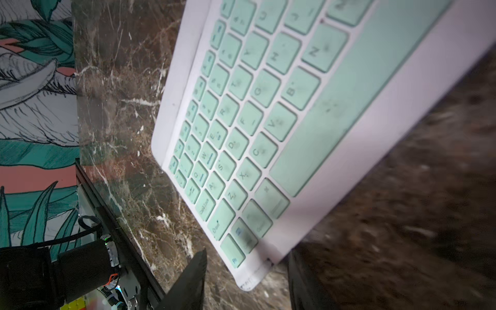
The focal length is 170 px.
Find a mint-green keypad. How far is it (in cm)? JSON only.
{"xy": [328, 41], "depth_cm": 7.4}
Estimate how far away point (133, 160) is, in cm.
21.9
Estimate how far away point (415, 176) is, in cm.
6.3
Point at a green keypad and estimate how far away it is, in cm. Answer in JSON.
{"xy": [266, 85], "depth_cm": 9.3}
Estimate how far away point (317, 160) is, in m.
0.082
